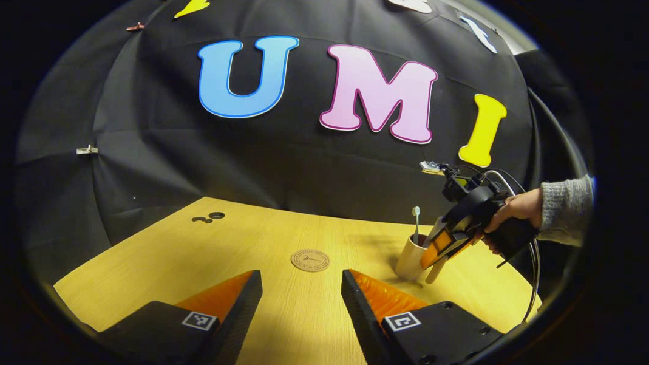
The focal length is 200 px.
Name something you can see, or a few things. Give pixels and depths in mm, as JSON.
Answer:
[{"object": "coaster", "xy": [309, 260], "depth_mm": 409}, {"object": "cup", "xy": [411, 259], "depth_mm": 368}]

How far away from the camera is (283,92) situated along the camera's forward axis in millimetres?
485

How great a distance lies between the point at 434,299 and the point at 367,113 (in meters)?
0.56

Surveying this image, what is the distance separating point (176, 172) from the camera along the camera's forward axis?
1.777 ft

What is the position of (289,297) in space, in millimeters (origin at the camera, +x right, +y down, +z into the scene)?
(-55, 231, 283)

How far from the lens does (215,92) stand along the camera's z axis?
45.4 cm

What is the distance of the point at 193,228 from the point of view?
0.43 metres

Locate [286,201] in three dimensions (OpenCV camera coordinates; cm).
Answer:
(-12.6, 7.2, 64.0)

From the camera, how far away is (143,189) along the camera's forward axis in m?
0.47

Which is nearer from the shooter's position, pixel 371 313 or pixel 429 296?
pixel 371 313

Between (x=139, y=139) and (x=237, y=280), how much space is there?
27.75 inches

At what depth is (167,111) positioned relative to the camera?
45.1cm

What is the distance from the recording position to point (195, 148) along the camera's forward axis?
53.0 centimetres

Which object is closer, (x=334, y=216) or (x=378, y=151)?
(x=378, y=151)

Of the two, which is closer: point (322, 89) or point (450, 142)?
point (322, 89)

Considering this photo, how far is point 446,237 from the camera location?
28.2 cm

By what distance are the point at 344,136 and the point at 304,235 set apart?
1.122 feet

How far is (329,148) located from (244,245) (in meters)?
0.38
